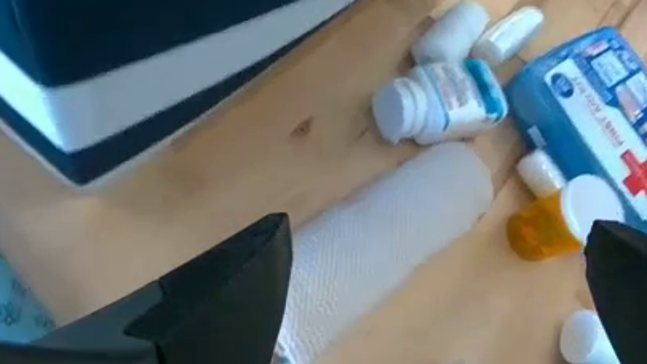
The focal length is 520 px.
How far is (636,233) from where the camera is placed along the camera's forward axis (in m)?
0.09

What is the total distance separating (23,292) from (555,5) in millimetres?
486

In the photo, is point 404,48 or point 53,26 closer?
point 53,26

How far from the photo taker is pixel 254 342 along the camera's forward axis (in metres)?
0.09

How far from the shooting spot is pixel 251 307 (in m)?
0.09

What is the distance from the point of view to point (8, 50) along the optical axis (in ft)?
0.41

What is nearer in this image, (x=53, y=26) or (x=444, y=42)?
(x=53, y=26)

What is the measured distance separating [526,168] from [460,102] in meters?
0.10

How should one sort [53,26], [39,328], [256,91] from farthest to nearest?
[256,91]
[39,328]
[53,26]

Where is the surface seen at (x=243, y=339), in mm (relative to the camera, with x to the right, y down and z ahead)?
(-12, 24, 84)

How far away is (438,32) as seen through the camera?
0.38 metres

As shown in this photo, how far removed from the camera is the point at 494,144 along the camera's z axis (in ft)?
1.31

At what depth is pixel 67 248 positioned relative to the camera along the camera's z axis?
0.28 m

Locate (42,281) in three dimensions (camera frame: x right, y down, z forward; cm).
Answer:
(-13.2, 4.7, 26.8)

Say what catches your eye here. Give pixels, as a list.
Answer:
- clear ribbed bottle [388,230]

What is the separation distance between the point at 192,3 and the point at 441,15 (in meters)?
0.31

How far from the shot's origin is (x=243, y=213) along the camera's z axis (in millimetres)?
313

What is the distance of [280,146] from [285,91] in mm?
40
